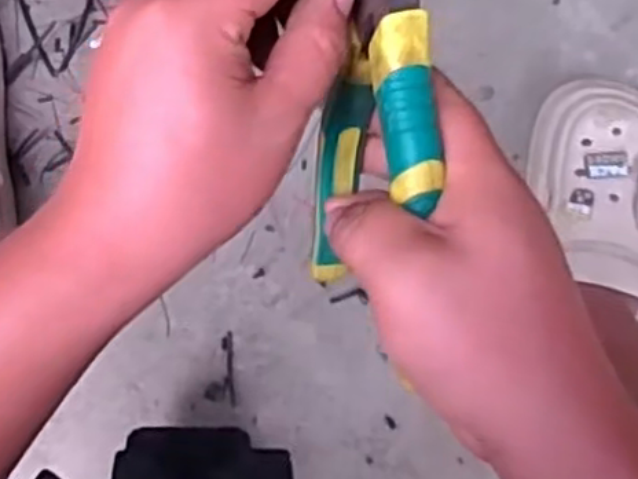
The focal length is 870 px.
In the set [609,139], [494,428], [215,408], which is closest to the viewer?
[494,428]

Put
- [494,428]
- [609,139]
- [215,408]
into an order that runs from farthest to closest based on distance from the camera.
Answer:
[215,408] > [609,139] > [494,428]

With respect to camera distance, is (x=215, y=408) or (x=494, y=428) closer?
(x=494, y=428)

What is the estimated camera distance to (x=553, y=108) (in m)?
0.836

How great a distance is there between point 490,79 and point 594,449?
593mm

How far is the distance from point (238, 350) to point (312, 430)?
112 mm

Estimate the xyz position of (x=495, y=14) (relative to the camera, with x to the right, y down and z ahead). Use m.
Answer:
(0.157, -0.209, 0.826)

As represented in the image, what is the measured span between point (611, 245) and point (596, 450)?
544mm

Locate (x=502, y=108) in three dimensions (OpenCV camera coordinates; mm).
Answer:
(163, -125, 845)

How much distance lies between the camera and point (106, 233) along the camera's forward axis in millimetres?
277

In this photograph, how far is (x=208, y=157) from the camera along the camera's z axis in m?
0.274

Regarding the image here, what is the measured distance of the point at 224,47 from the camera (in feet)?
0.882

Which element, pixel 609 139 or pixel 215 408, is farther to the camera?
pixel 215 408

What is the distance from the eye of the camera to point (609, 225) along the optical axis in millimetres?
802

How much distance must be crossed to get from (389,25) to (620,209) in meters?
0.544

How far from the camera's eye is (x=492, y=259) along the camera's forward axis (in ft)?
0.959

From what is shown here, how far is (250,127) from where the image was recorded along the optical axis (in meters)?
0.281

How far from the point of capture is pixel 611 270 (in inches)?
31.89

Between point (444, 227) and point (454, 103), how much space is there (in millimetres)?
52

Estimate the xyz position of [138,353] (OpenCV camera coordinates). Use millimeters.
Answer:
(-183, 112, 867)

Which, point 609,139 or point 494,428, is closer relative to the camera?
point 494,428

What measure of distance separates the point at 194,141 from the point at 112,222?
38 millimetres

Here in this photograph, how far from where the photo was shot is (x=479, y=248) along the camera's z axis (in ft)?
0.963
